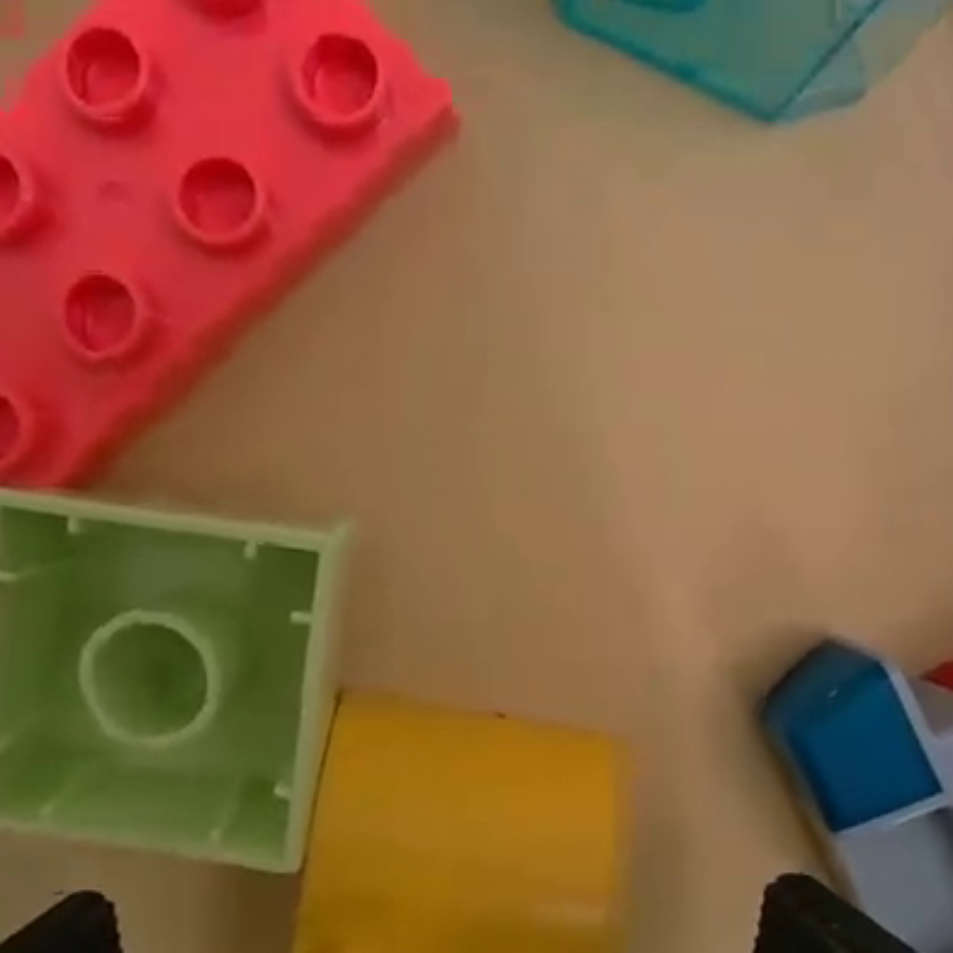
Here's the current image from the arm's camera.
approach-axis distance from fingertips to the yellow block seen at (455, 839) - 6 mm.
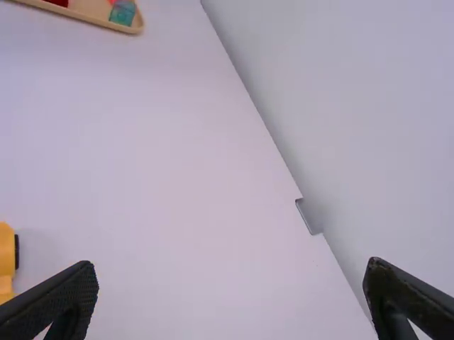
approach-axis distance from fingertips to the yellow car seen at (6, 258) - 73 mm.
